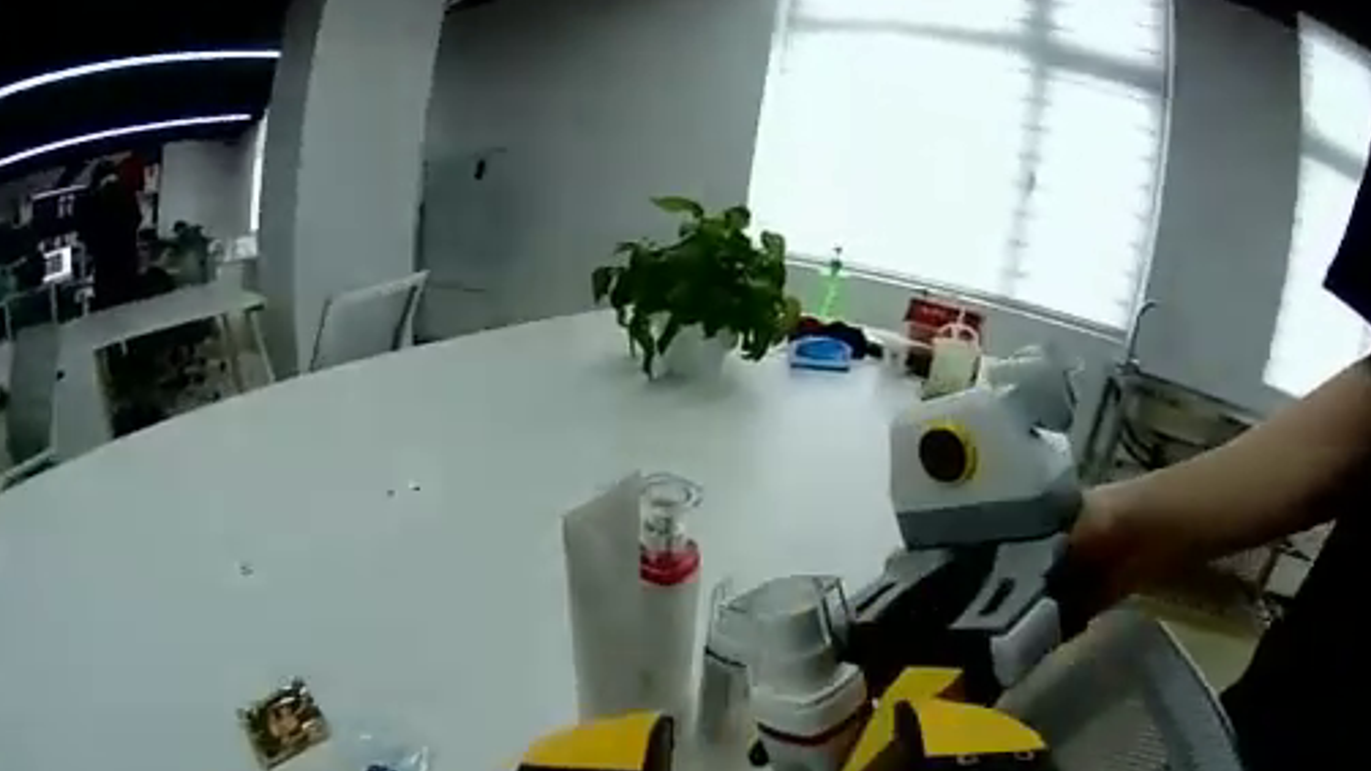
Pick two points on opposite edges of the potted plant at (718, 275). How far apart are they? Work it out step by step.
Physical size: about 35.6 cm
Edges: (606, 301), (784, 261)
Size in the image = sqrt((784 - 606)^2 + (301 - 261)^2) = 182 px
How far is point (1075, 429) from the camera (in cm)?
212.5
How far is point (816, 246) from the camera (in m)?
2.47
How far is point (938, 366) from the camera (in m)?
1.02
